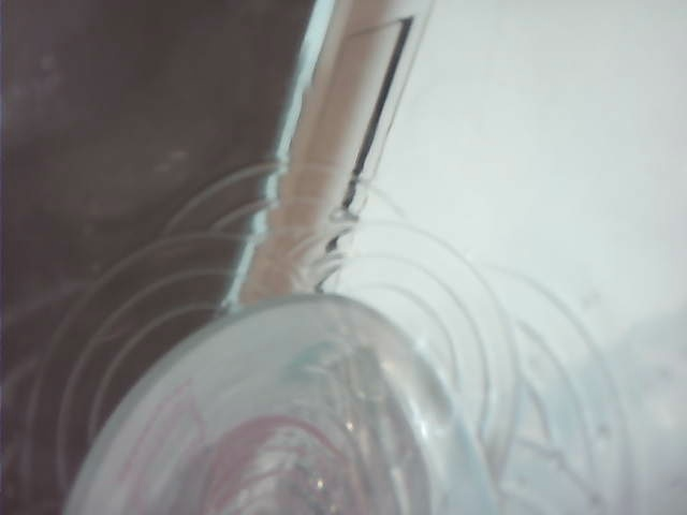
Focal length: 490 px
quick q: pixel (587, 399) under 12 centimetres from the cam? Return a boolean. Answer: false
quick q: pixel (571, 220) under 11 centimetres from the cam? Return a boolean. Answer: false
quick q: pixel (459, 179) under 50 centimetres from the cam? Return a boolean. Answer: true
